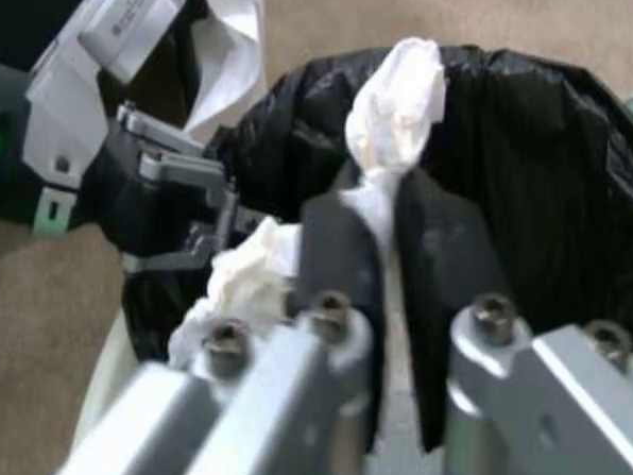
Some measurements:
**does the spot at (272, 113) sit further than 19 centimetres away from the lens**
yes

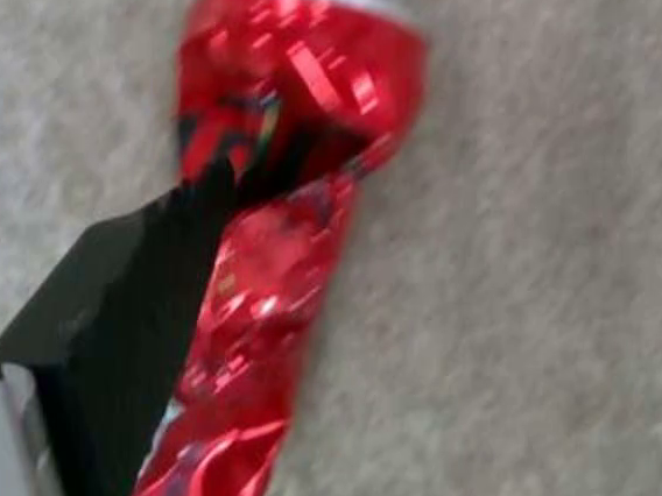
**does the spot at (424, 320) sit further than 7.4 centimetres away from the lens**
yes

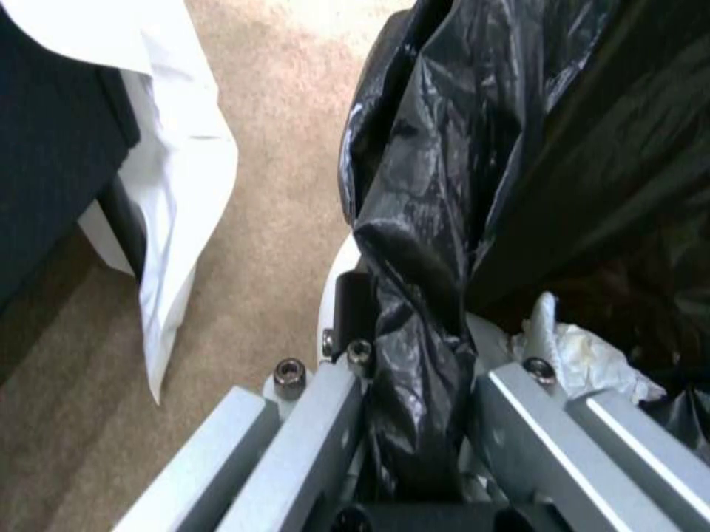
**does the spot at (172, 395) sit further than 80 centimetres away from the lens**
no

